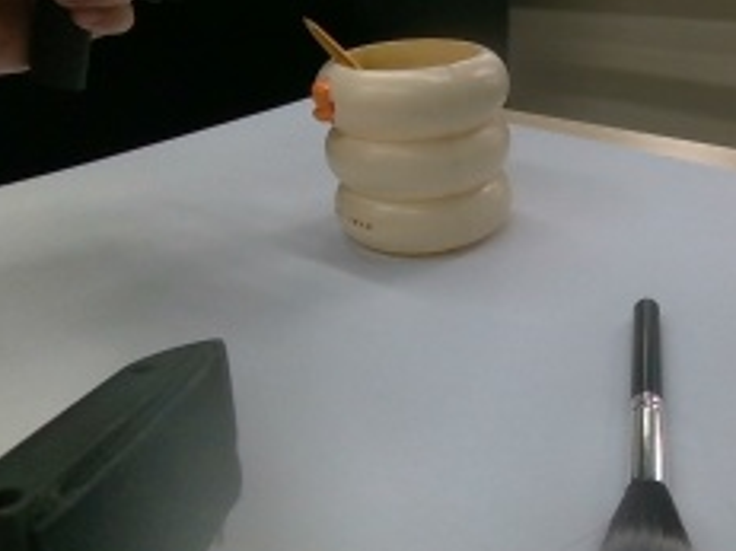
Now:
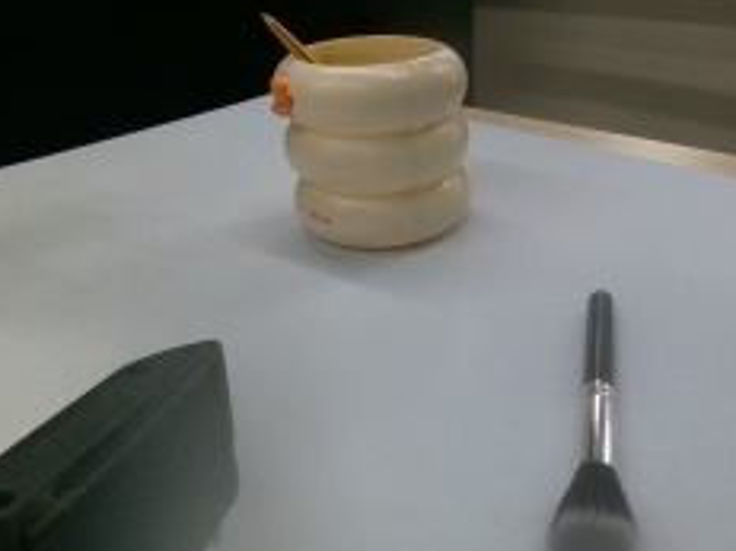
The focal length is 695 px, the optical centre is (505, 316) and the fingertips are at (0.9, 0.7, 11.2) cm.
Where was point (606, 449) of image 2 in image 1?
[657, 465]
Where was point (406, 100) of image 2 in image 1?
[447, 104]
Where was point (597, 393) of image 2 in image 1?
[646, 406]
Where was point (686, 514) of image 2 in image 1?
out of view
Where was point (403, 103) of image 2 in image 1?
[444, 107]
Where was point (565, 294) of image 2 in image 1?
[610, 302]
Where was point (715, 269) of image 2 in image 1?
out of view
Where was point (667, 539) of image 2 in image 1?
out of view
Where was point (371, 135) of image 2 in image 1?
[412, 139]
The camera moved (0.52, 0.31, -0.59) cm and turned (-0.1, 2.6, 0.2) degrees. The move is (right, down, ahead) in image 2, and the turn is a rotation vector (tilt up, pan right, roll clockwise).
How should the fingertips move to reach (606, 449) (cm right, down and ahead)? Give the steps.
Same point in image 1: (657, 465)
Lens distortion: small
Corrected for the turn = (657, 465) rotated by (0.1, -2.6, -0.2) degrees = (625, 462)
Shift in x = 625 - 606 = 19 px
Pixels from centre = 625 - 505 = 120 px
Depth = (focal length * move right - pixels from centre * move ahead) / shift = (695 * 0.52 - 120 * (-0.59)) / 19 = (361.4 - (-70.8)) / 19 = 432.2 / 19 = 22.7 cm
Right of the camera = (x - centre x) * depth / focal length = (606 - 505) * 22.7 / 695 = 3.3 cm
Down from the camera = (y - centre y) * depth / focal length = (449 - 316) * 22.7 / 695 = 4.3 cm
Offset = (right, down, depth) - fingertips = (3.3, 4.3, 22.7) - (0.9, 0.7, 11.2) = (2.4, 3.6, 11.5) cm
Would closing now pinch that exact spot? no
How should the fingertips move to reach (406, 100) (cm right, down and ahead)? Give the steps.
Same point in image 1: (447, 104)
Lens distortion: small
Corrected for the turn = (447, 104) rotated by (0.1, -2.6, -0.2) degrees = (414, 102)
Shift in x = 414 - 406 = 8 px, too small to triangulate
Depth by eye: about 34.2 cm
Right of the camera = (x - centre x) * depth / focal length = (406 - 505) * 34.2 / 695 = -4.9 cm
Down from the camera = (y - centre y) * depth / focal length = (100 - 316) * 34.2 / 695 = -10.6 cm
Offset = (right, down, depth) - fingertips = (-4.9, -10.6, 34.2) - (0.9, 0.7, 11.2) = (-5.8, -11.3, 23.0) cm
Would closing now pinch that exact spot? no
